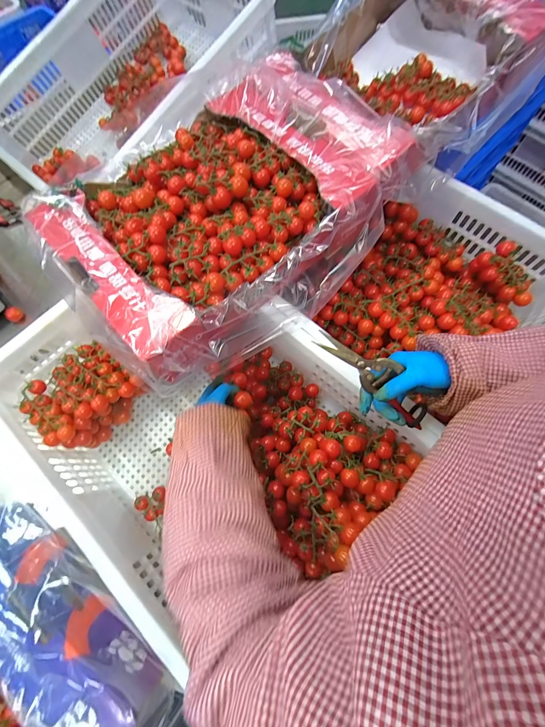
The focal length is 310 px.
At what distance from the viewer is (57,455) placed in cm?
47.1

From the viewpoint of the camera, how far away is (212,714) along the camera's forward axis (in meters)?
0.22

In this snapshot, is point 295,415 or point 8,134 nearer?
point 295,415

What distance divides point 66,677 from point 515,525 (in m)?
0.41

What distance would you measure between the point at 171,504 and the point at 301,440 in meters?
0.20

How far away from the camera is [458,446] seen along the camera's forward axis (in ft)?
0.83

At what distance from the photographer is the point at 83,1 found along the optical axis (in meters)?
0.69

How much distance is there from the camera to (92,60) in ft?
2.48

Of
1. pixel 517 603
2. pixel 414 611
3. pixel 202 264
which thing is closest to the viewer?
pixel 517 603

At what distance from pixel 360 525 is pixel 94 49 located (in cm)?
117.0

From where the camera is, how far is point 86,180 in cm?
44.7

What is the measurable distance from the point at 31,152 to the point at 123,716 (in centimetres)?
109.0

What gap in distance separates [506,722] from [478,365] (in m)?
0.30

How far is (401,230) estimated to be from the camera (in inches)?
24.82

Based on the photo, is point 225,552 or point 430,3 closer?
point 225,552

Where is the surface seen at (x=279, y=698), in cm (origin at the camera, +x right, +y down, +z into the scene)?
(0.4, 20.8, 19.4)

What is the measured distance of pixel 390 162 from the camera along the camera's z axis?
42.0 centimetres

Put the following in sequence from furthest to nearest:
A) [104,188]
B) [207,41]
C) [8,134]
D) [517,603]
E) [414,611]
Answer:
[207,41] → [8,134] → [104,188] → [414,611] → [517,603]

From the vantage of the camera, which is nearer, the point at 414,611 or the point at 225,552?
the point at 414,611

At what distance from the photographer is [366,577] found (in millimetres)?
210

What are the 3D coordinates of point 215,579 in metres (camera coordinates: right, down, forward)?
(-0.053, 0.200, 0.287)

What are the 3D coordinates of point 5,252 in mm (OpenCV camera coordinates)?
(-635, -263, 723)

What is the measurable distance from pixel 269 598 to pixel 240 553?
4.4 centimetres
